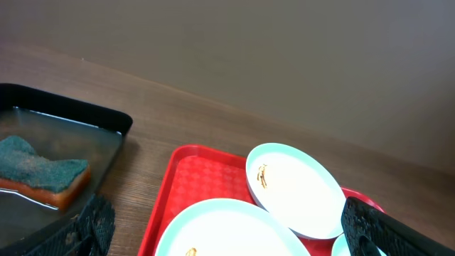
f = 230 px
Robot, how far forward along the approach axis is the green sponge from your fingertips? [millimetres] 116
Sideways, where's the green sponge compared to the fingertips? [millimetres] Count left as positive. 183
